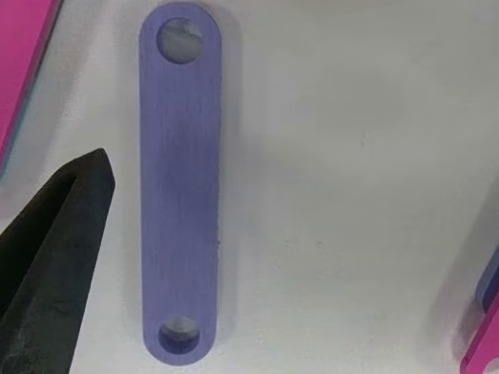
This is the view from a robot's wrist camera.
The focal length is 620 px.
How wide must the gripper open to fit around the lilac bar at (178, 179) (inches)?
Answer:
0.7 inches
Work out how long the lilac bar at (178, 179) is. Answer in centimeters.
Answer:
8.7 centimeters
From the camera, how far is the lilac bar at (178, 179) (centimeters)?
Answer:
14.3 centimeters
